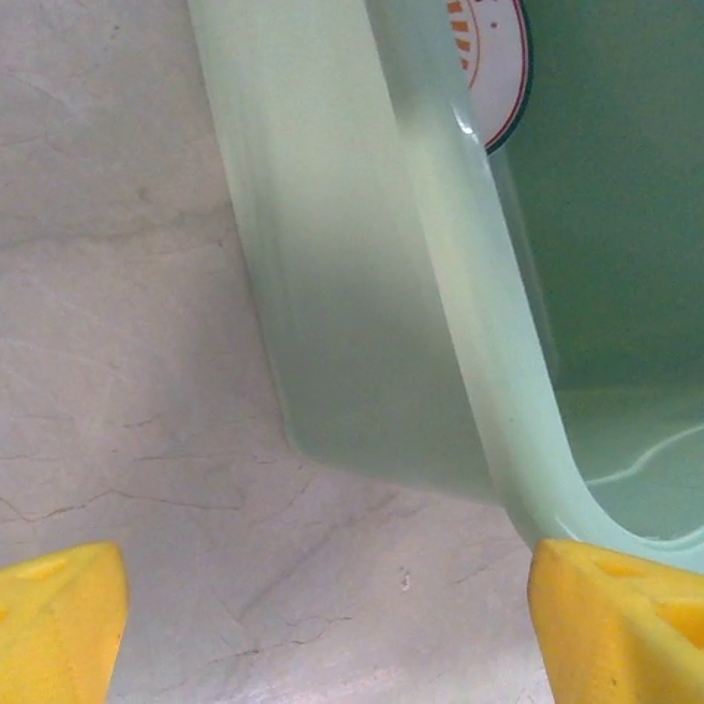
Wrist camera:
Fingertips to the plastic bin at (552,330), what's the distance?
330 millimeters.
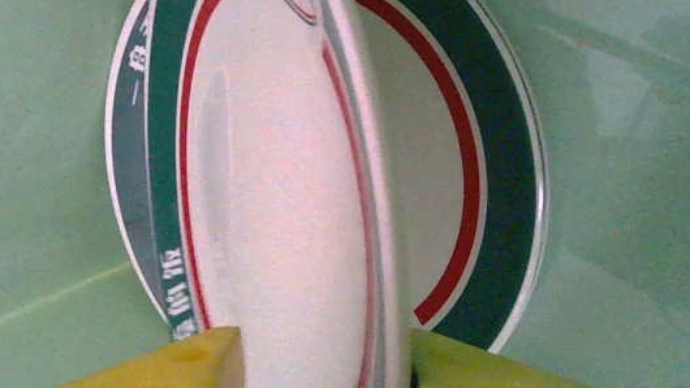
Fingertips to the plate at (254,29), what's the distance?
72 millimeters.
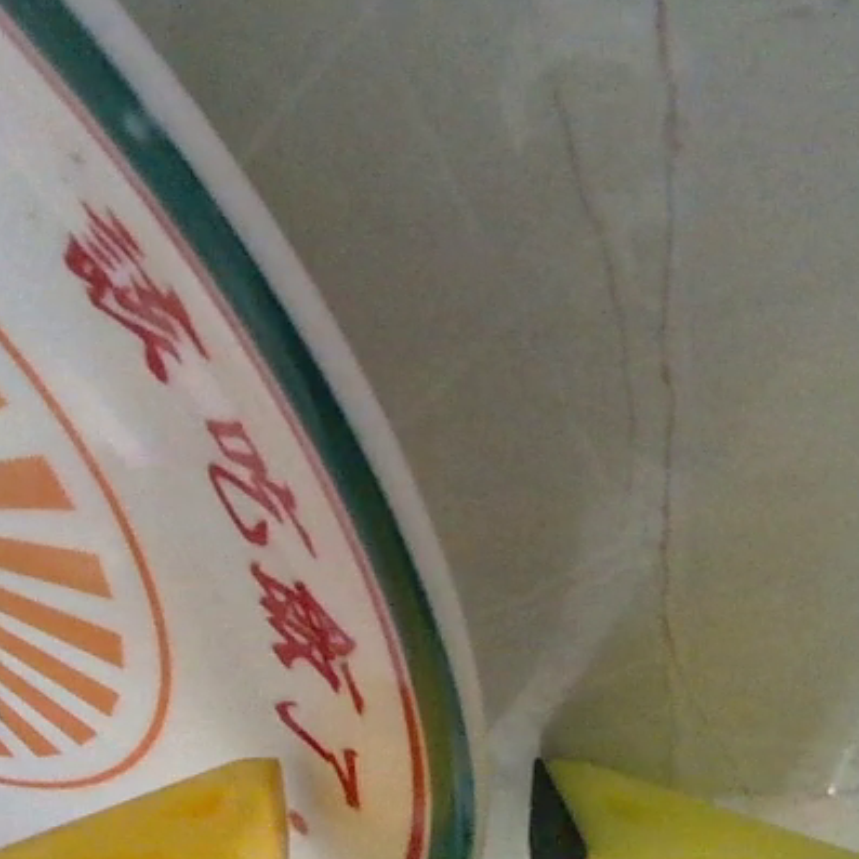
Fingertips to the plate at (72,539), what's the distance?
47 millimeters.
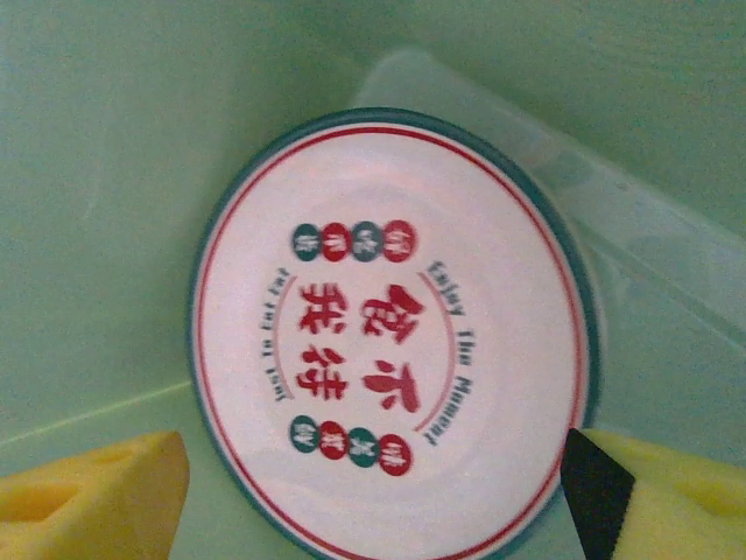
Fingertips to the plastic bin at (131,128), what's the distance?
151 millimeters.
